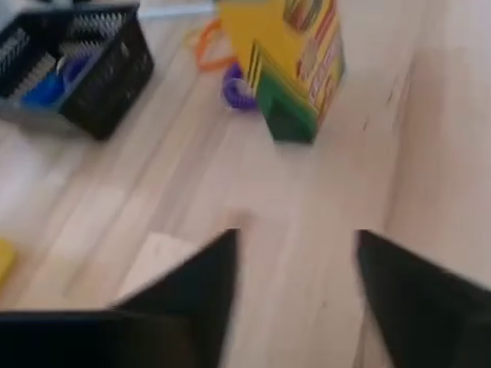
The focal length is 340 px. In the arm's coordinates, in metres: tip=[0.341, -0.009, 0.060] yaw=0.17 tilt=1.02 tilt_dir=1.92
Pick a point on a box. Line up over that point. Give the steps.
Box: at (281, 27)
Going straight down, the gripper lands at: (330, 308)
Offset right in the image: about 0.003 m
Offset up in the image: about 0.095 m
Image right, in the arm's axes = (cos(yaw), sin(yaw)) = (cos(0.17), sin(0.17)) = (0.986, 0.169)
Image up, in the arm's axes = (-sin(yaw), cos(yaw)) = (-0.169, 0.986)
Move = offset right * image right + offset up * image up = 0.003 * (0.986, 0.169) + 0.095 * (-0.169, 0.986) = (-0.013, 0.094) m
Target = tip + move = (0.341, -0.009) + (-0.013, 0.094) = (0.328, 0.085) m
Length of the move = sqrt((-0.013)^2 + 0.094^2) = 0.095 m
Lined up to begin with (within 0.02 m)? 0.095 >= 0.02, so no
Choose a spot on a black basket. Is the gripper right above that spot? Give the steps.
Black basket: at (94, 32)
Going straight down, the gripper lands at: (330, 308)
Offset right in the image: about -0.172 m
Offset up in the image: about 0.240 m
Image right, in the arm's axes = (cos(yaw), sin(yaw)) = (cos(0.17), sin(0.17)) = (0.986, 0.169)
Image up, in the arm's axes = (-sin(yaw), cos(yaw)) = (-0.169, 0.986)
Move = offset right * image right + offset up * image up = -0.172 * (0.986, 0.169) + 0.240 * (-0.169, 0.986) = (-0.210, 0.208) m
Target = tip + move = (0.341, -0.009) + (-0.210, 0.208) = (0.131, 0.199) m
Length of the move = sqrt((-0.210)^2 + 0.208^2) = 0.296 m
Lined up (within 0.02 m)? 0.296 >= 0.02, so no
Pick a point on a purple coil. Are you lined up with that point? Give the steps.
Purple coil: at (241, 101)
Going straight down, the gripper lands at: (330, 308)
Offset right in the image: about -0.043 m
Offset up in the image: about 0.140 m
Image right, in the arm's axes = (cos(yaw), sin(yaw)) = (cos(0.17), sin(0.17)) = (0.986, 0.169)
Image up, in the arm's axes = (-sin(yaw), cos(yaw)) = (-0.169, 0.986)
Move = offset right * image right + offset up * image up = -0.043 * (0.986, 0.169) + 0.140 * (-0.169, 0.986) = (-0.066, 0.131) m
Target = tip + move = (0.341, -0.009) + (-0.066, 0.131) = (0.275, 0.122) m
Length of the move = sqrt((-0.066)^2 + 0.131^2) = 0.147 m
Lined up (within 0.02 m)? 0.147 >= 0.02, so no
